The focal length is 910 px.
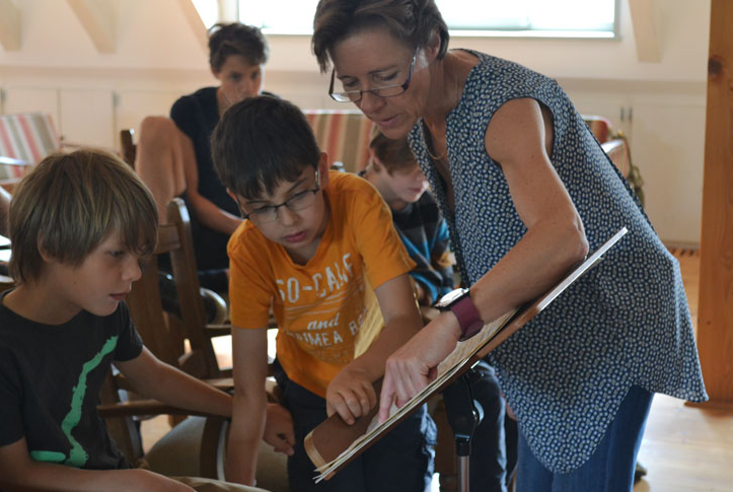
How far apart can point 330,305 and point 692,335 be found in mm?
636

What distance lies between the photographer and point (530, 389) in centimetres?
143

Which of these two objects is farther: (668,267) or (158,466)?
(158,466)

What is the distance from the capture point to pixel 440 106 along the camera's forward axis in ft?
4.52

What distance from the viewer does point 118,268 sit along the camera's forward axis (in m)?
1.44

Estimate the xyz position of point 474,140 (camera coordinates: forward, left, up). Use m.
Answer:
(1.29, -0.15, 0.15)

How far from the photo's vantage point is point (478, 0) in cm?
640

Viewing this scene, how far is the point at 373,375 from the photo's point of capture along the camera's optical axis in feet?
4.81

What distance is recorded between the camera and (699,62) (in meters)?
5.77

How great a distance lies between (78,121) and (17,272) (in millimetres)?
6518

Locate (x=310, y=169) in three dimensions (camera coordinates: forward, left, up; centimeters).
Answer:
(161, 10, 13)

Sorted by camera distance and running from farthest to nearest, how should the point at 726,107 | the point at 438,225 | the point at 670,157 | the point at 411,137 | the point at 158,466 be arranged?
the point at 670,157, the point at 726,107, the point at 438,225, the point at 158,466, the point at 411,137

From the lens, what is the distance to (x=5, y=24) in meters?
7.48

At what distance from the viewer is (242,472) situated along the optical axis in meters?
1.67

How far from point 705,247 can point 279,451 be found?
85.0 inches

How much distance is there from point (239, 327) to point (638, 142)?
494cm

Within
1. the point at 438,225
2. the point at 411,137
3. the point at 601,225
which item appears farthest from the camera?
the point at 438,225

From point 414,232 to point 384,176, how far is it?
173 mm

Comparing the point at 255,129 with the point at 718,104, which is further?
the point at 718,104

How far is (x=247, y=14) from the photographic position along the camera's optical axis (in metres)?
6.93

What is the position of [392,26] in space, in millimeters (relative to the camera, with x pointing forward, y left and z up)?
(1312, -38, 315)

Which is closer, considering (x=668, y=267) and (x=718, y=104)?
(x=668, y=267)

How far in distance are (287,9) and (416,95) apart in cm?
582
